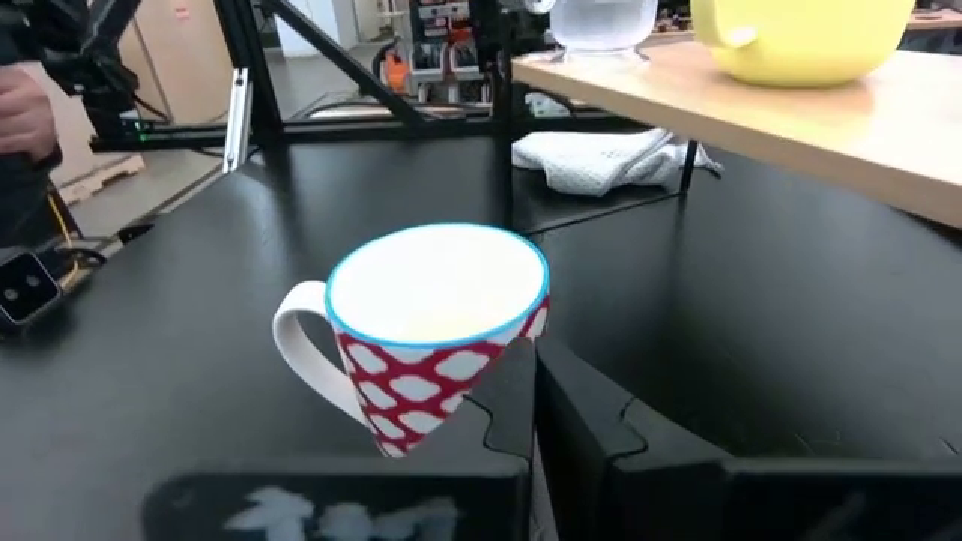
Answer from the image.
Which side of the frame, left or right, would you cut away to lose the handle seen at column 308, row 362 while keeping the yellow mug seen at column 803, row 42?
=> left
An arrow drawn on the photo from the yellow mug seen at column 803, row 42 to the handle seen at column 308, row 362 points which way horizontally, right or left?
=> left
